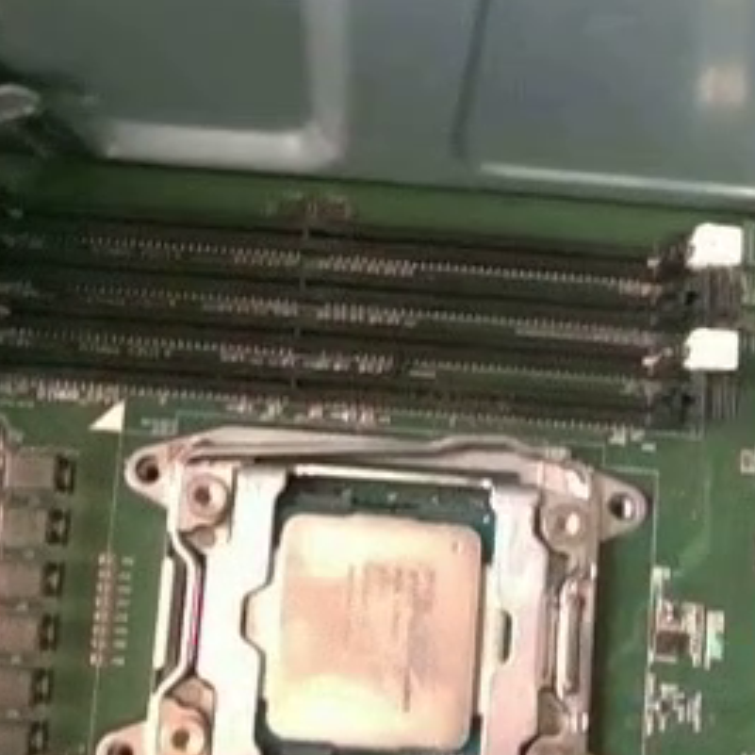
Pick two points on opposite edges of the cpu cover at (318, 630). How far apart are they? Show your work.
Actual size: about 8.3 cm
Edges: (158, 621), (593, 646)
Size in the image = sqrt((593 - 158)^2 + (646 - 621)^2) = 436 px
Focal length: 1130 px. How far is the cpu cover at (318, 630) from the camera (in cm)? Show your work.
Distance = focal length * actual size / size in the image = 1130 * 8.3 / 436 = 21.5 cm
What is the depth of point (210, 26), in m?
0.185
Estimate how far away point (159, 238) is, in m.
0.225
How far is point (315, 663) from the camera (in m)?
0.211
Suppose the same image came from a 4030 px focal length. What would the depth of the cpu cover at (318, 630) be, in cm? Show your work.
Distance = focal length * actual size / size in the image = 4030 * 8.3 / 436 = 76.7 cm
